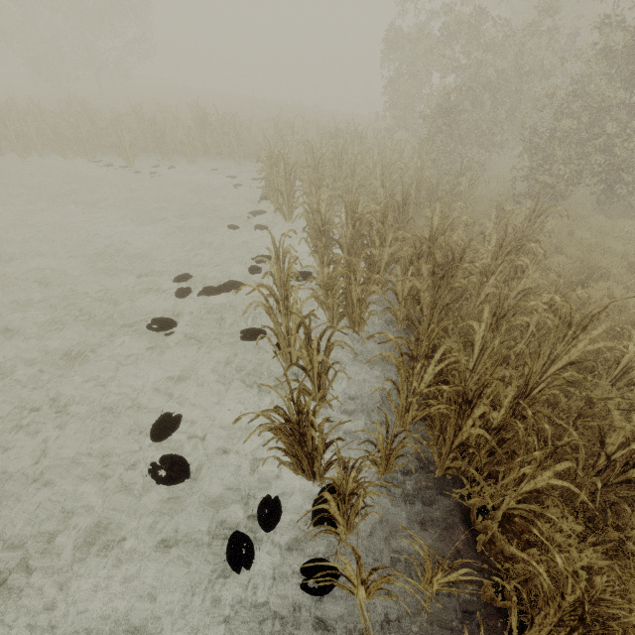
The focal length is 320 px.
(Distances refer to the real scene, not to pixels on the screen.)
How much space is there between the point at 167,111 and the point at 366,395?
16745mm

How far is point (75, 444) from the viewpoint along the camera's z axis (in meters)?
4.39

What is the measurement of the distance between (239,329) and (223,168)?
34.4ft

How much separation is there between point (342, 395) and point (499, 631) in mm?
2913

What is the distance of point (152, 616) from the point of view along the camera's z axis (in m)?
3.08

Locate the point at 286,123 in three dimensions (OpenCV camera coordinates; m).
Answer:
(-1.28, -7.91, 12.95)

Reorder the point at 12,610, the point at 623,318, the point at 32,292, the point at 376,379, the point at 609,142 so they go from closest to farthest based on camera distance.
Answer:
the point at 12,610 < the point at 376,379 < the point at 623,318 < the point at 32,292 < the point at 609,142

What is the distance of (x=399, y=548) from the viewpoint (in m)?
3.37

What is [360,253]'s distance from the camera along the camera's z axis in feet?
20.7

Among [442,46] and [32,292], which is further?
[442,46]

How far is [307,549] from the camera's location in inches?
134

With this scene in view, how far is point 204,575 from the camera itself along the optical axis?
3309mm

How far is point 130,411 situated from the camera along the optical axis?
4.82 meters

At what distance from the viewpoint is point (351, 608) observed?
9.95 feet

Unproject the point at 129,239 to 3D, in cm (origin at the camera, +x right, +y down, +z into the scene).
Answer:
(-524, -217, 885)

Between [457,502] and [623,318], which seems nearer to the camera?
[457,502]

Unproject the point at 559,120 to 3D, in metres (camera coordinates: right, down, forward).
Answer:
(6.87, -5.60, 9.03)

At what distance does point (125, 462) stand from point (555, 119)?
40.4ft

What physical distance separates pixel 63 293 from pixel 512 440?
8.59 m

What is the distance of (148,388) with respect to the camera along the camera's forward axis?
5141mm

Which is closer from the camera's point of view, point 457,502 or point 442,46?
point 457,502

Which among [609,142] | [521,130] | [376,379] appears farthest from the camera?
[521,130]
